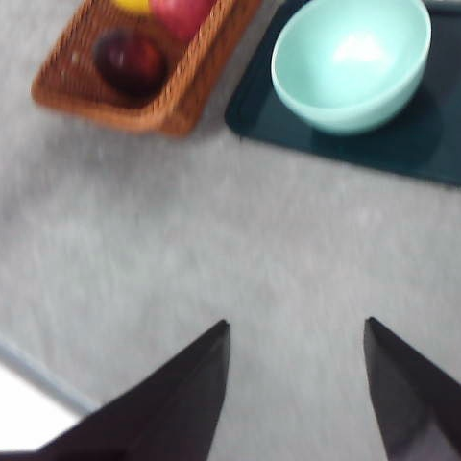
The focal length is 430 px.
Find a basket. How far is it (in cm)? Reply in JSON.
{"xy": [124, 101], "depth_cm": 47.3}
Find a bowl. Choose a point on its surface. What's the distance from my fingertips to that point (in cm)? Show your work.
Where the fingertips would meet: pixel (298, 333), depth: about 12.3 cm
Bowl: pixel (353, 60), depth: about 37.9 cm
Ahead = object depth - fingertip depth = 37.9 - 12.3 = 25.6 cm
Right of the fingertips: about 5.1 cm
Down from the fingertips: about -17.8 cm
Total distance = sqrt(ahead^2 + right^2 + down^2) = sqrt(25.6^2 + 5.1^2 + (-17.8)^2) = 31.6 cm
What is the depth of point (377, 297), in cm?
30.6
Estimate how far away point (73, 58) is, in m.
0.47
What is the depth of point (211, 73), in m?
0.43
